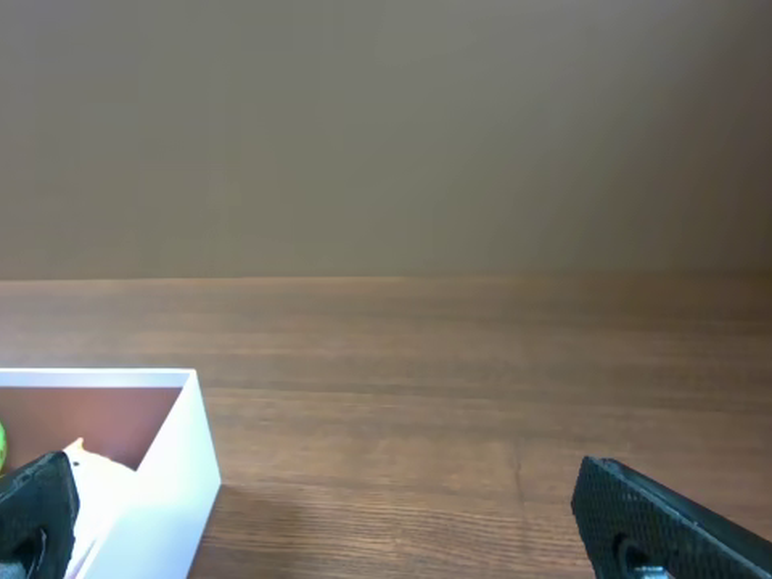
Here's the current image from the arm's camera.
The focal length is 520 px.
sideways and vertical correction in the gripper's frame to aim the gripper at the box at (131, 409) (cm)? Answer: left: 13.1, down: 13.2
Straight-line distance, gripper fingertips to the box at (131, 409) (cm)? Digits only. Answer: 26.6
